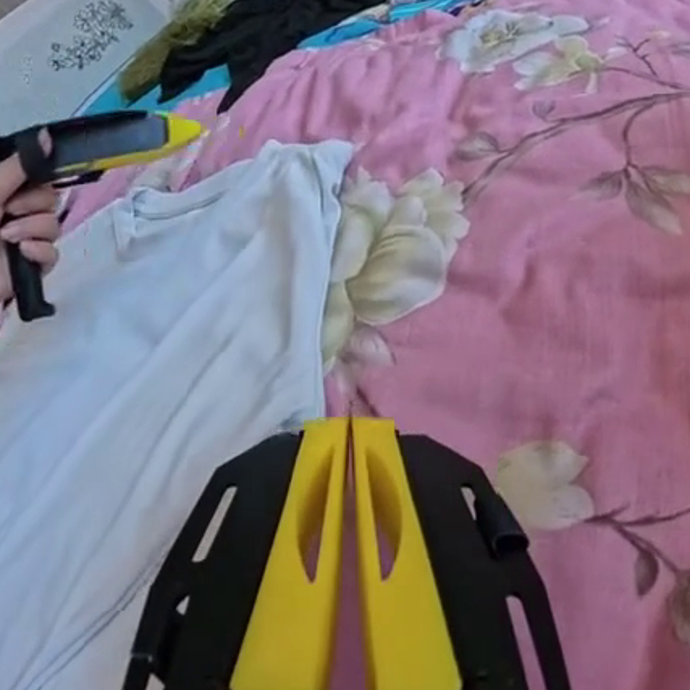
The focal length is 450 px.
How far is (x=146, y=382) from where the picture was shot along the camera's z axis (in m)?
0.301

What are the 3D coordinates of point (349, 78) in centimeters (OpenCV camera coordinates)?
(0.4, -24.4, 38.4)

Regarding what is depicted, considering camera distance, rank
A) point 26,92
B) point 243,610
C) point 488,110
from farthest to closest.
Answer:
point 26,92, point 488,110, point 243,610

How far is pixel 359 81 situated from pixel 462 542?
1.310 ft

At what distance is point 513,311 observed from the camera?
19.3cm

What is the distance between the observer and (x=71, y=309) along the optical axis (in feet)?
1.429

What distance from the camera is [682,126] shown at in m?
0.195

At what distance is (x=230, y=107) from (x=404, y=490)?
1.806ft

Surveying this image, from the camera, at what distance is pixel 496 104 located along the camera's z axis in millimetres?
276

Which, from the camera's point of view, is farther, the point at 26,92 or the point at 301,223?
the point at 26,92

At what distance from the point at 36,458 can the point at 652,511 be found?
0.400 metres

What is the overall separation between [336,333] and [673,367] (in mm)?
158

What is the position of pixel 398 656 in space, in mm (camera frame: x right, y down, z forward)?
(8, 45, 56)

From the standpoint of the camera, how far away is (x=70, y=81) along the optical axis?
1.183m

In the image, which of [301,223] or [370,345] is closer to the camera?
[370,345]

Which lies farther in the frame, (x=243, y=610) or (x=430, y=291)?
(x=430, y=291)

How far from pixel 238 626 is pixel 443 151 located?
286 mm

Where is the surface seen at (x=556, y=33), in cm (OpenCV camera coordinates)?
(15.8, -24.4, 28.7)

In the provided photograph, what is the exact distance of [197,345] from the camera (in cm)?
29.7

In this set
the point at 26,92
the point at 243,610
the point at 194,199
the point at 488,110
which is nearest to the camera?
the point at 243,610

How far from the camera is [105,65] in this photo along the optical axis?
1273 millimetres

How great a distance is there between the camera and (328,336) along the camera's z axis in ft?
0.787

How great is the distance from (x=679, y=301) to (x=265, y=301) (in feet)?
0.748
